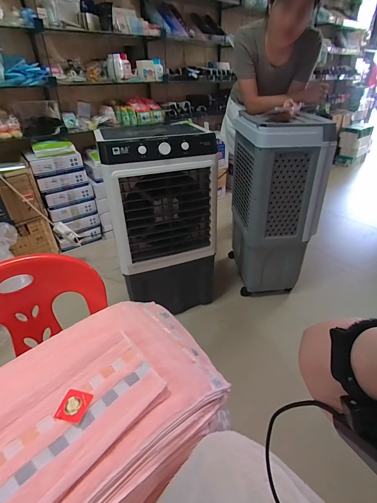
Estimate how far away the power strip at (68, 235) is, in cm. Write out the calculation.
Edge pixels: (52, 224), (80, 245)
Actual size ≈ 19.6 cm
Apparent size = √((80 - 52)² + (245 - 224)²) = 35 px
Focal length ≈ 280 px
Depth = focal length × actual size / apparent size = 280 × 19.6 / 35 = 156.8 cm
